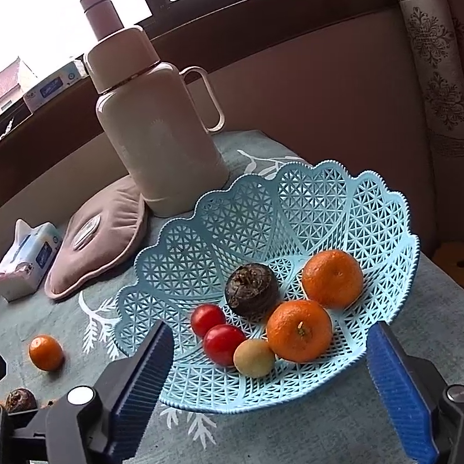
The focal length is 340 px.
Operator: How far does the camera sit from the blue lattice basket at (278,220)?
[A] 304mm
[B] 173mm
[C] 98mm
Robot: [A]
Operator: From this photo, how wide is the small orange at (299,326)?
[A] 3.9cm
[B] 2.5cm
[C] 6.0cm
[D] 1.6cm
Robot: [A]
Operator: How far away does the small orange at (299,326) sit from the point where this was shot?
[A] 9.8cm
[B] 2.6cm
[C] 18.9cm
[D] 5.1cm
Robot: [C]
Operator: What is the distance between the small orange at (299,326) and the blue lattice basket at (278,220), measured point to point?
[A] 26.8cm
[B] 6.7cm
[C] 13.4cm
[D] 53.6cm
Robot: [C]
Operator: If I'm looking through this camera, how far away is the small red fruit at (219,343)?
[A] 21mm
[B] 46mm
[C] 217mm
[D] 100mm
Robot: [C]
